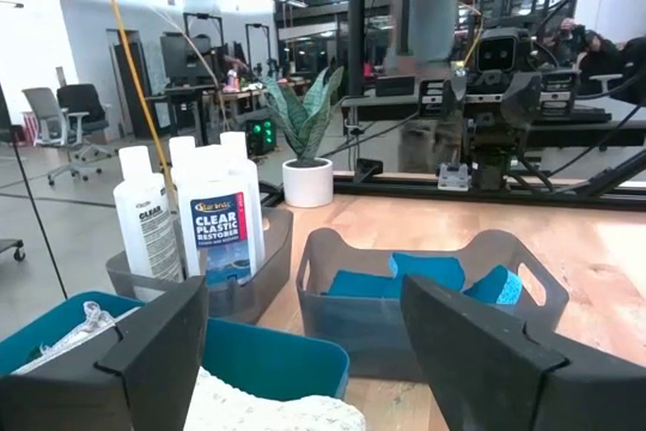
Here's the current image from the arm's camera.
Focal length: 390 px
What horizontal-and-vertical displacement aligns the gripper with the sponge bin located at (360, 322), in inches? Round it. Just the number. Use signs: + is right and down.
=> 3, 5
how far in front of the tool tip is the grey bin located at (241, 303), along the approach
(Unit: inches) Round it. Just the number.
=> 9
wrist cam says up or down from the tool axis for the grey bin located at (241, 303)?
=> down
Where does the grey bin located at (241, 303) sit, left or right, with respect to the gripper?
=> left
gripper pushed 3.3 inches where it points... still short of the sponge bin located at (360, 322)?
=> Yep
